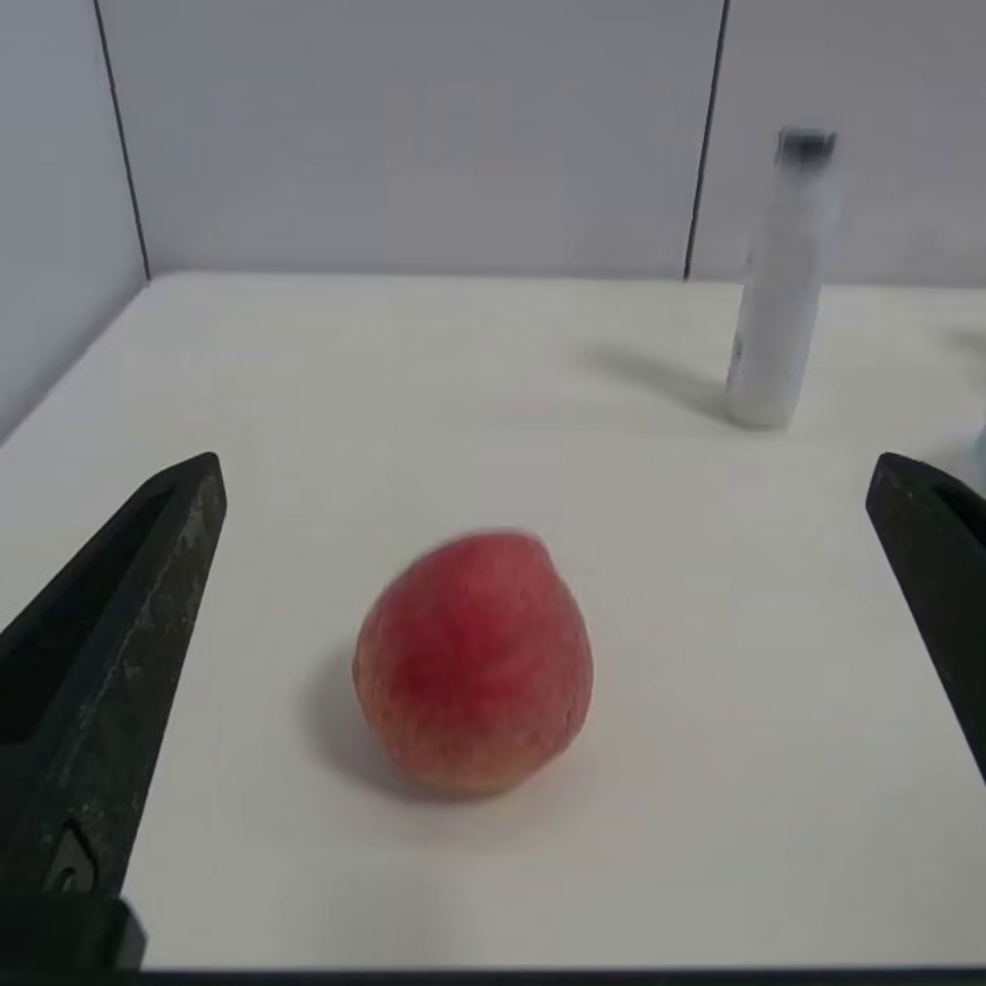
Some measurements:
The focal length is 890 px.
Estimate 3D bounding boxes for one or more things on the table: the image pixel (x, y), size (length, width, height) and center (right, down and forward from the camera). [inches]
red peach: [473, 668], [2.6, 1.7, 2.9], [-0.2, 2.3, 10.2] in

